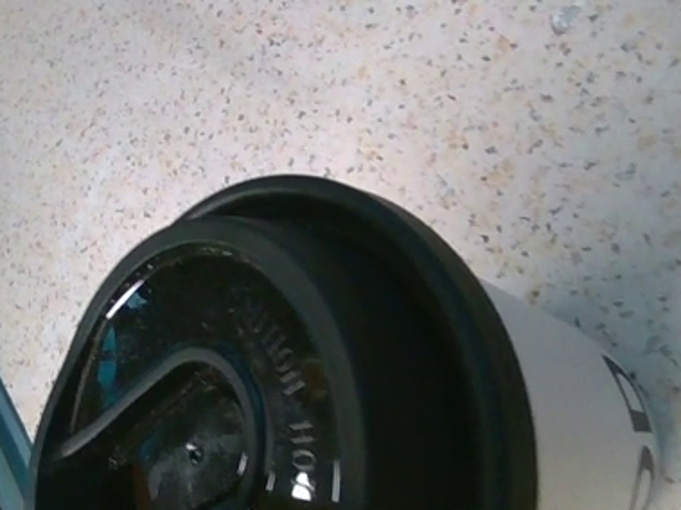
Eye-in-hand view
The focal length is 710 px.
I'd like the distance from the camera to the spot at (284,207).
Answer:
11.4 cm
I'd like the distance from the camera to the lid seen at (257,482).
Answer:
9.1 cm
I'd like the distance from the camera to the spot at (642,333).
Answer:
18.1 cm
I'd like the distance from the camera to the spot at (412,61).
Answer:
24.2 cm
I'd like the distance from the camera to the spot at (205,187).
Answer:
29.9 cm
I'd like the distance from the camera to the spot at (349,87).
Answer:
25.7 cm
